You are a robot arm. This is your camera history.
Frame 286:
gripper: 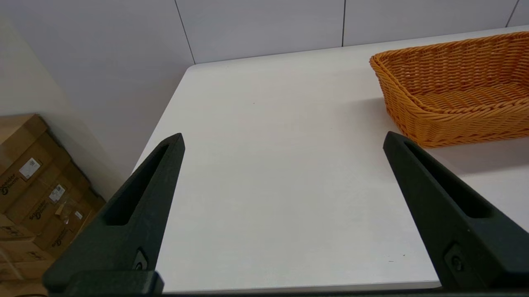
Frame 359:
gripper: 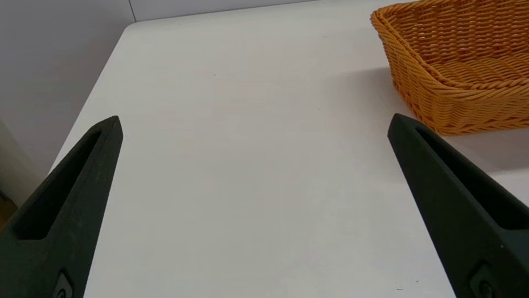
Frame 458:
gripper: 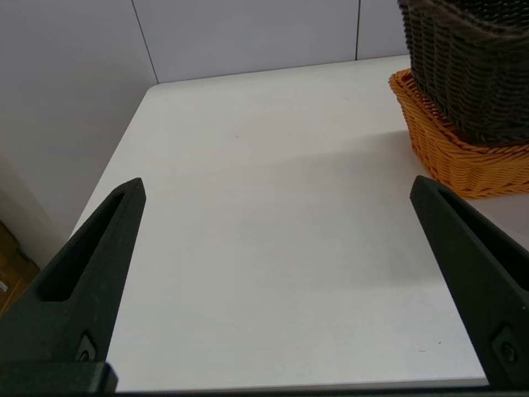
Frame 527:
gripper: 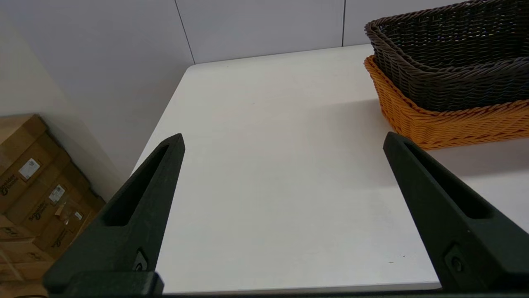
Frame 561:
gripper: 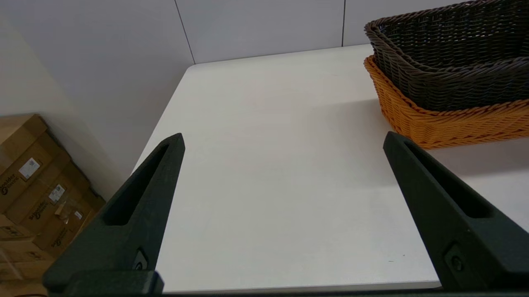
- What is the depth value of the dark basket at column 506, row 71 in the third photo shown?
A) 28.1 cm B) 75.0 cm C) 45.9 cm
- A
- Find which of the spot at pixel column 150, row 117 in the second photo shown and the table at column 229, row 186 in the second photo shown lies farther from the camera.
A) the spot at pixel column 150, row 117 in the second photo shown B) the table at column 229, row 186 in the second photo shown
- A
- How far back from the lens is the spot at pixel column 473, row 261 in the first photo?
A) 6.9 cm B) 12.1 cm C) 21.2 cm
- A
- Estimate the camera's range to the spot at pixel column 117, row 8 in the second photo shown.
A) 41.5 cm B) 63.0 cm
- B
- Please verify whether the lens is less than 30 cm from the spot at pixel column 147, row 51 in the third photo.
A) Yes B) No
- B
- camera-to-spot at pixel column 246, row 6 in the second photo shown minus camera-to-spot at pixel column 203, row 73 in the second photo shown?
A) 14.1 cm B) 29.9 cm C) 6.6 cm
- A
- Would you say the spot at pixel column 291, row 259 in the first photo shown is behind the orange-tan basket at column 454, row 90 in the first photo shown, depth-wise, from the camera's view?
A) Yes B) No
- B
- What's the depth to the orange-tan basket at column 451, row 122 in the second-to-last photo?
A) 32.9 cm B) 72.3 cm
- A
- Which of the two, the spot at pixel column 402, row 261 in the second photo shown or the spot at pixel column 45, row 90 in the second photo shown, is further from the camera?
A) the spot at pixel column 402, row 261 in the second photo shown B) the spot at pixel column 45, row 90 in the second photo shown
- B
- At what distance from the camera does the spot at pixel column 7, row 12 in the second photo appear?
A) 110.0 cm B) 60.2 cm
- B
